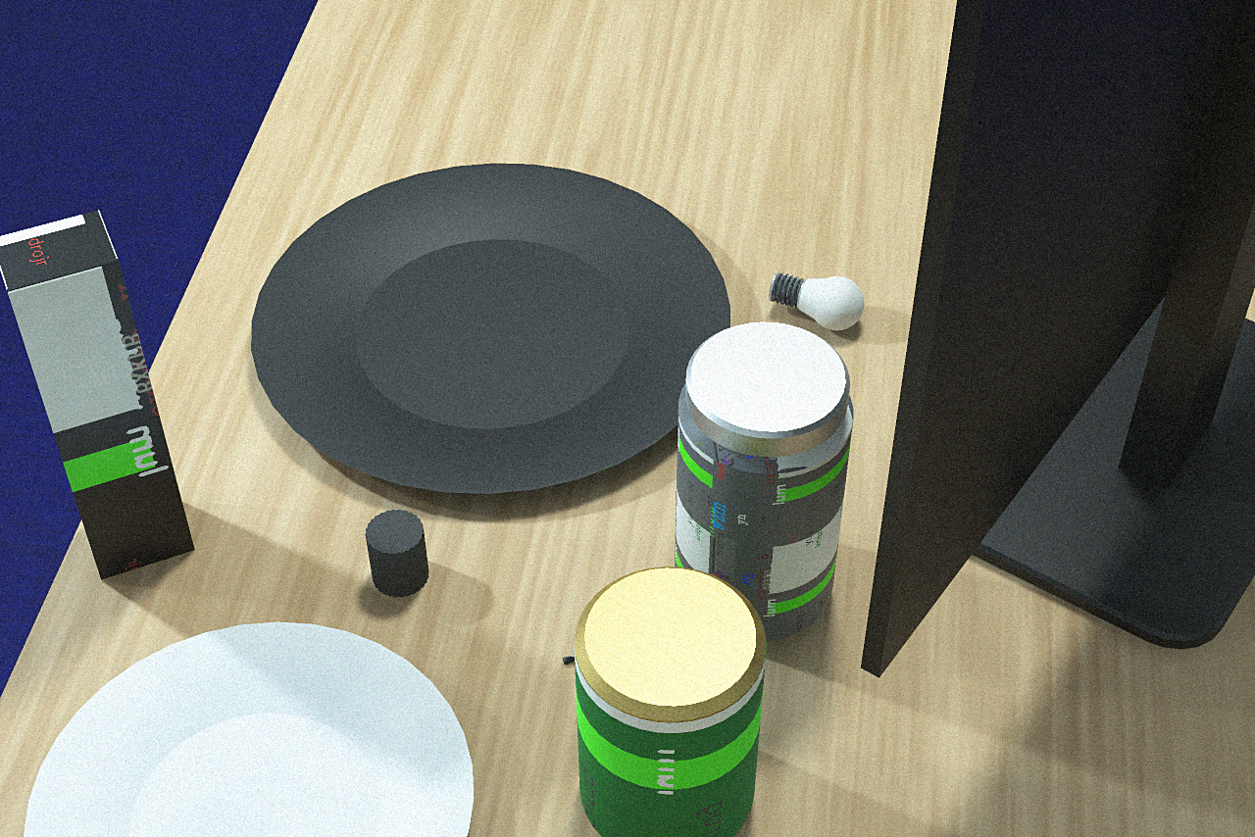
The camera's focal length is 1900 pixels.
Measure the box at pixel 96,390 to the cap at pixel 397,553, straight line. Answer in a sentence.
The box at pixel 96,390 and the cap at pixel 397,553 sit about 151 mm from each other.
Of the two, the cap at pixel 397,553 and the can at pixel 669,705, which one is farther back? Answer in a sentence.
Between the cap at pixel 397,553 and the can at pixel 669,705, the object deeper in the scene is the cap.
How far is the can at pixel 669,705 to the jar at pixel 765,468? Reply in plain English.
Straight-line distance, the can at pixel 669,705 to the jar at pixel 765,468: 117 mm.
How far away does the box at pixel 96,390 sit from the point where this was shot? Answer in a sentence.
In camera coordinates, the box at pixel 96,390 has a depth of 810 mm.
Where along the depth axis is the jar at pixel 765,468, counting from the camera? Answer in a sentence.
Seen from the camera, the jar at pixel 765,468 lies at a depth of 774 mm.
